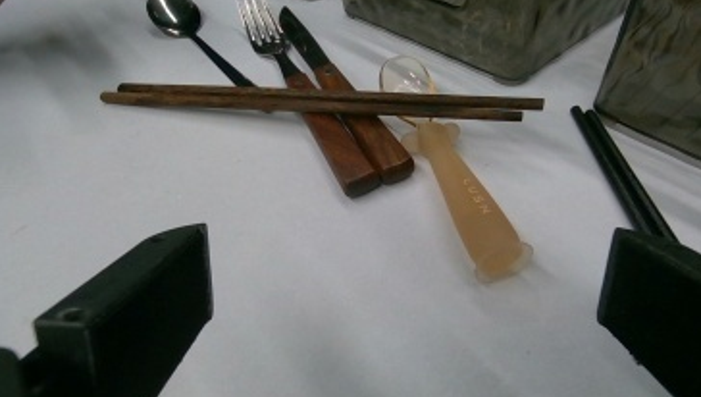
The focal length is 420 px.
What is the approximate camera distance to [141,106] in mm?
261

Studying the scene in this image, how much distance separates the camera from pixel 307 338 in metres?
0.14

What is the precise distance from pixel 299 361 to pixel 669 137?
17.2 centimetres

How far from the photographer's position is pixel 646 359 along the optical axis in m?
0.08

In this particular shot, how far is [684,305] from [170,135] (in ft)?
0.77

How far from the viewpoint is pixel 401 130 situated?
0.674 feet

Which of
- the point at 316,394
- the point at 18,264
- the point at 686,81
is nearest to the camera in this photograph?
the point at 316,394

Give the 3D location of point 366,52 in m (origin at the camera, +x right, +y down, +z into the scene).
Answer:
(0.010, -0.090, 0.262)

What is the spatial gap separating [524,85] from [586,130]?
1.75 inches

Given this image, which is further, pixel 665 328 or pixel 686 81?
pixel 686 81

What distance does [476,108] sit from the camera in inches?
7.34

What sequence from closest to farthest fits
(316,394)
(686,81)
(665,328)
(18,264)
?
(665,328) < (316,394) < (686,81) < (18,264)

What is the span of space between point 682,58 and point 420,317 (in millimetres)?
134

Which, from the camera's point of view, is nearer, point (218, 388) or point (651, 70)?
point (218, 388)

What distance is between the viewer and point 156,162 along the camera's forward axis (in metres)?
0.22

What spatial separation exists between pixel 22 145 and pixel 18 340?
0.470ft

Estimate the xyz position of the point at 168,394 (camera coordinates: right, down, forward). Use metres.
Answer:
(-0.061, 0.065, 0.138)

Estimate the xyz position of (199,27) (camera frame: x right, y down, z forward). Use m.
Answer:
(-0.115, -0.130, 0.325)

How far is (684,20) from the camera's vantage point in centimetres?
14.4

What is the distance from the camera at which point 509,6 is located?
0.19 m

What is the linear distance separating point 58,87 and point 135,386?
1.007ft

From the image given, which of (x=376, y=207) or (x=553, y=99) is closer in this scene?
(x=376, y=207)

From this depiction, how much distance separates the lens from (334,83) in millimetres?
226
